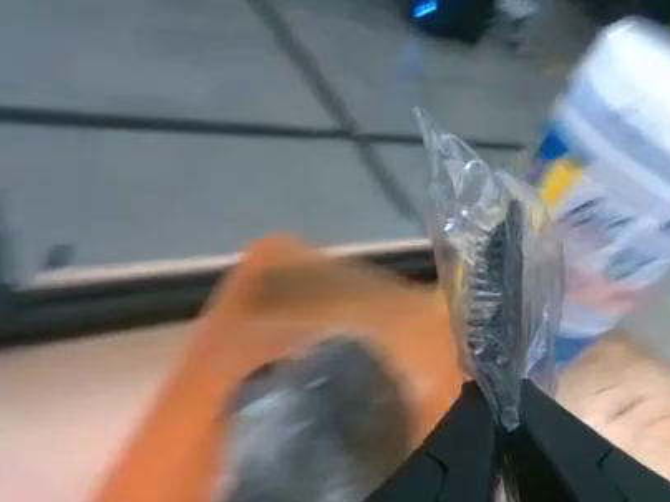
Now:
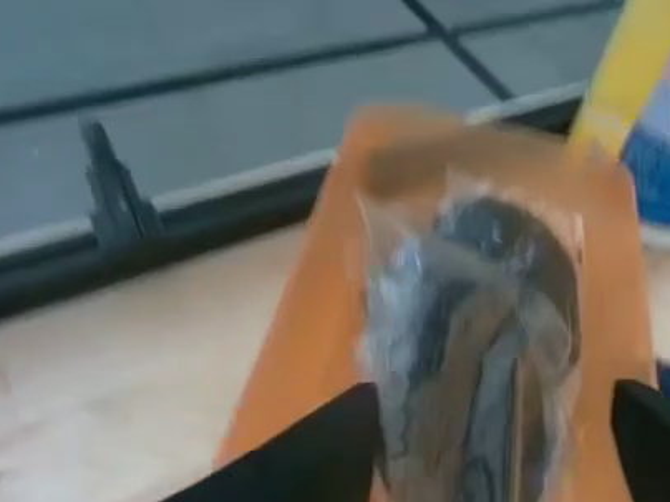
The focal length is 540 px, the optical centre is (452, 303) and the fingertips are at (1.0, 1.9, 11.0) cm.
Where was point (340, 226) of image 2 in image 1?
[219, 344]
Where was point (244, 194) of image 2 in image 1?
[123, 287]
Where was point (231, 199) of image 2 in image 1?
[109, 289]
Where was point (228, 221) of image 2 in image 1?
[101, 312]
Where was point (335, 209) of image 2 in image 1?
[214, 329]
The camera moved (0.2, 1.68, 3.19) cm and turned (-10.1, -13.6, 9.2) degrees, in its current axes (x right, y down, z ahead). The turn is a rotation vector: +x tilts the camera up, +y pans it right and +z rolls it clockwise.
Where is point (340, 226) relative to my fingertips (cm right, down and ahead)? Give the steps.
Match in image 1: (219, 344)
Lens distortion: small
Corrected for the turn = (219, 344) rotated by (10.1, 13.6, -9.2) degrees = (361, 273)
Shift in y = 273 − 226 = 47 px
Pixels from centre = 273 − 303 = -30 px
Depth = (focal length × move down − pixels from centre × move ahead) / shift = (540 × 1.68 − (-30) × 3.19) / 47 = (907.2 − (-95.7)) / 47 = 1002.9 / 47 = 21.3 cm
Right of the camera = (x − centre x) × depth / focal length = (340 − 452) × 21.3 / 540 = -4.4 cm
Down from the camera = (y − centre y) × depth / focal length = (226 − 303) × 21.3 / 540 = -3.0 cm
Offset = (right, down, depth) − fingertips = (-4.4, -3.0, 21.3) − (1.0, 1.9, 11.0) = (-5.4, -4.9, 10.3) cm
If I closed now, would that point be between the fingertips? no
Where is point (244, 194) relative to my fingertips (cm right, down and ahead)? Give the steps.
Match in image 1: (123, 287)
Lens distortion: small
Corrected for the turn = (123, 287) rotated by (10.1, 13.6, -9.2) degrees = (270, 236)
Shift in y = 236 − 194 = 42 px
Pixels from centre = 236 − 303 = -67 px
Depth = (focal length × move down − pixels from centre × move ahead) / shift = (540 × 1.68 − (-67) × 3.19) / 42 = (907.2 − (-213.73)) / 42 = 1120.93 / 42 = 26.7 cm
Right of the camera = (x − centre x) × depth / focal length = (244 − 452) × 26.7 / 540 = -10.3 cm
Down from the camera = (y − centre y) × depth / focal length = (194 − 303) × 26.7 / 540 = -5.4 cm
Offset = (right, down, depth) − fingertips = (-10.3, -5.4, 26.7) − (1.0, 1.9, 11.0) = (-11.3, -7.3, 15.7) cm
If I closed now, would that point be between the fingertips? no
